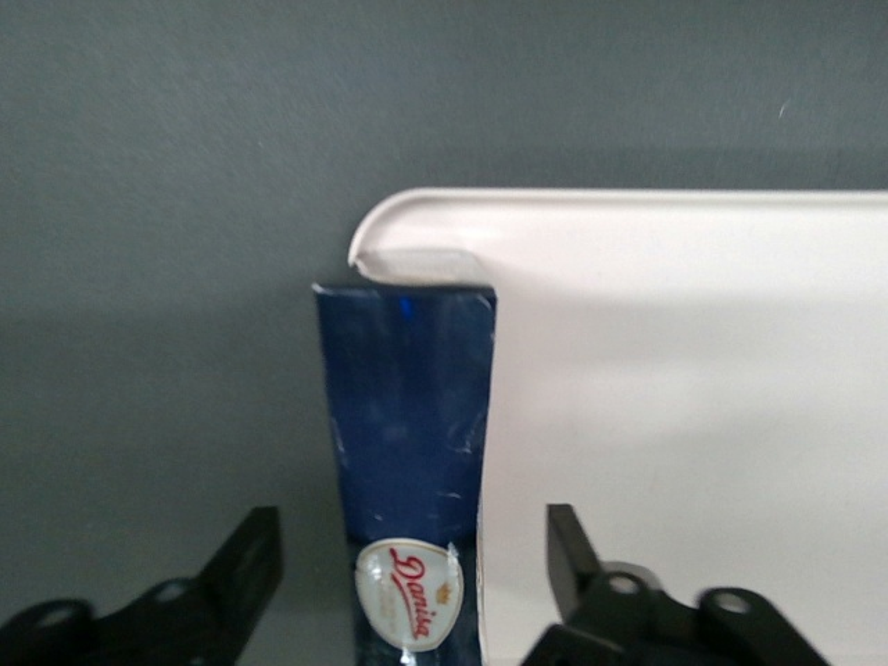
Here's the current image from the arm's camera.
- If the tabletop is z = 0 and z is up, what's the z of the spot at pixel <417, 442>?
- 12.9cm
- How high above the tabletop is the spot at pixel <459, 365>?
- 12.6cm
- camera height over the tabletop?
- 25.1cm
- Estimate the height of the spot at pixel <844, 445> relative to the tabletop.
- 0.0cm
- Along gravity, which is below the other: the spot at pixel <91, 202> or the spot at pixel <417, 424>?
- the spot at pixel <91, 202>
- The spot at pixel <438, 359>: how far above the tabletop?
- 12.7cm
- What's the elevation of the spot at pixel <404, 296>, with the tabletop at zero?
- 12.8cm
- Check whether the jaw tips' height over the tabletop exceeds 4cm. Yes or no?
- yes
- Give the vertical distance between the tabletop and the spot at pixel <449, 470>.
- 12.8cm
